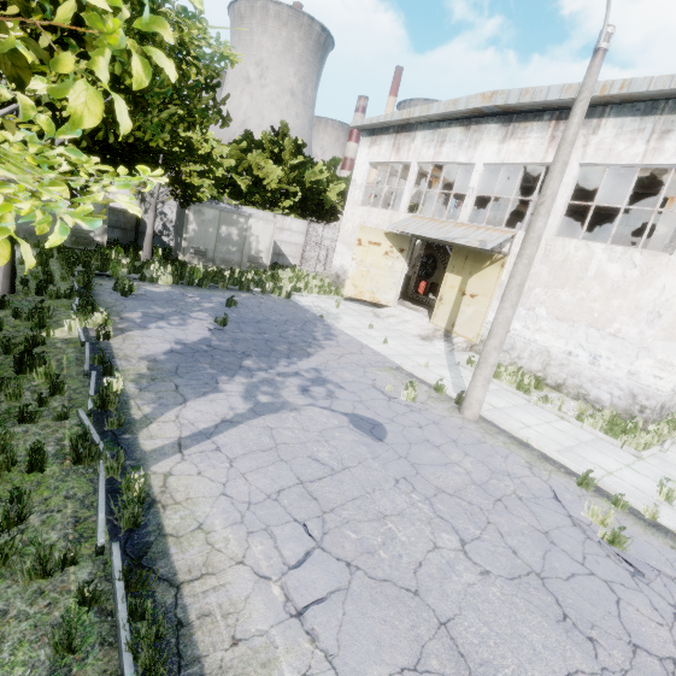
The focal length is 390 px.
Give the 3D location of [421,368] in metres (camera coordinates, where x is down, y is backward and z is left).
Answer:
(1.02, -13.36, -2.83)

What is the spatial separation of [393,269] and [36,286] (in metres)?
15.5

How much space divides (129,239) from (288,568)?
76.1 ft

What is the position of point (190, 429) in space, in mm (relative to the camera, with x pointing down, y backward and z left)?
(1609, -6767, 2605)

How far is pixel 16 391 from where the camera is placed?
244 inches

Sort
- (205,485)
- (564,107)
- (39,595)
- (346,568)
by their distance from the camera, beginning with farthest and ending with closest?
(564,107) > (205,485) > (346,568) > (39,595)

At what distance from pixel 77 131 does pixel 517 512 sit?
7835 mm

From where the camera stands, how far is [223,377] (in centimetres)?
900

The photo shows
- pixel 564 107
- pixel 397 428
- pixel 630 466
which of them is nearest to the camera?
pixel 397 428

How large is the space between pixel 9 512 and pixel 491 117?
65.6 feet

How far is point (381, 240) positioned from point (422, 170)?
6.42 metres

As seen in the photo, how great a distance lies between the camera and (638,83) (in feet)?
40.0

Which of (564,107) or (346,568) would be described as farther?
(564,107)

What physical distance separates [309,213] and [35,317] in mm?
25227

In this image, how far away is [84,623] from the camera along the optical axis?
3539 mm

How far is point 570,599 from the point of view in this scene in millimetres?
5284

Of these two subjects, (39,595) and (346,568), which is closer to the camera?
(39,595)

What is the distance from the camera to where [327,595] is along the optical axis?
174 inches

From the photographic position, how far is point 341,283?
2513 cm

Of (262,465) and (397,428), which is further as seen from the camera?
(397,428)

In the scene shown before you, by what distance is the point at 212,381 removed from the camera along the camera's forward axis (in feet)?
28.5

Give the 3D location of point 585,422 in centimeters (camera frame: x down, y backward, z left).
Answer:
(252, -1188, -740)

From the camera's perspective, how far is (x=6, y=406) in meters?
6.12
